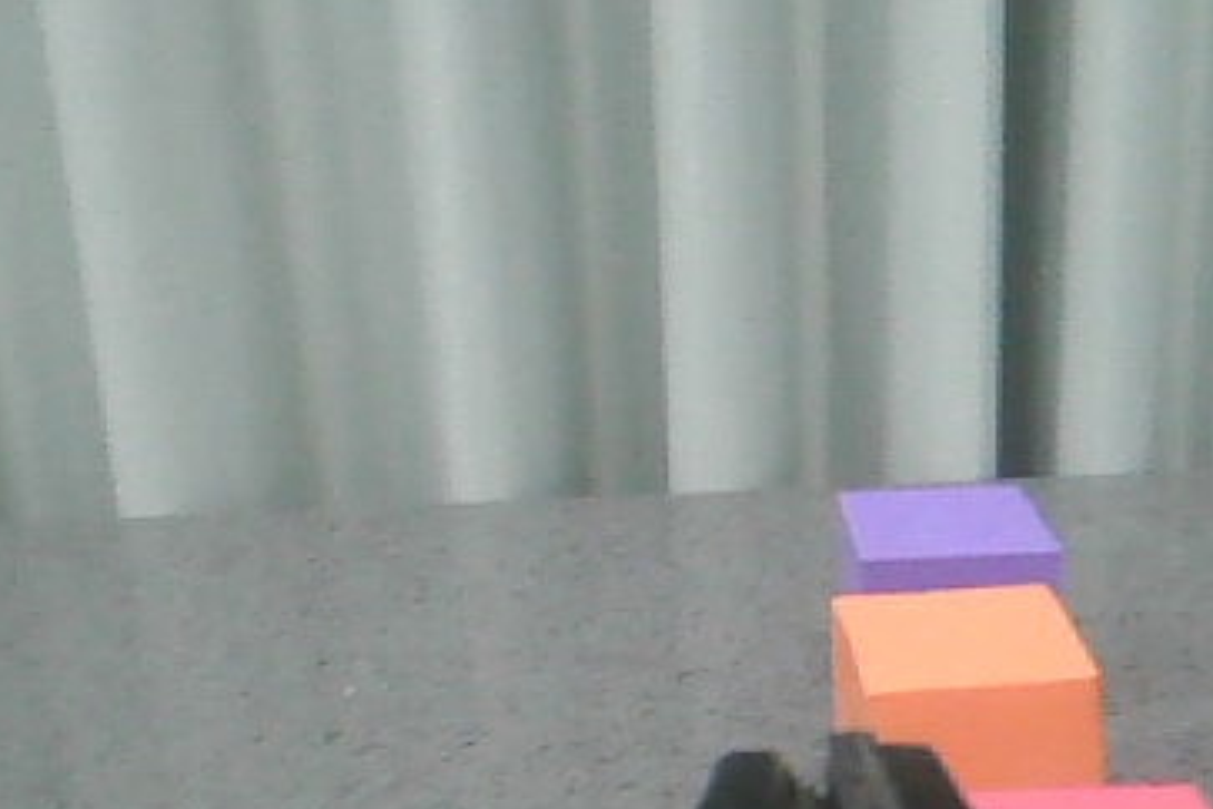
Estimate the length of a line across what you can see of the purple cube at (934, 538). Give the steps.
Real span ≈ 6.4 cm
Opposite edges: (843, 538), (1057, 538)
Span in the image = 1057 - 843 = 214 px
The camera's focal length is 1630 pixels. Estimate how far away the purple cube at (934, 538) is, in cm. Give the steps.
Depth = focal length · real span / span in the image = 1630 · 6.4 / 214 = 48.7 cm
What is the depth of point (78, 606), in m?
0.606
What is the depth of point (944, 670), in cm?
40.2
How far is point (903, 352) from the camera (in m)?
0.726
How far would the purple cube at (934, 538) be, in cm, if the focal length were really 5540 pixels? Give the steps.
Depth = focal length · real span / span in the image = 5540 · 6.4 / 214 = 165.7 cm
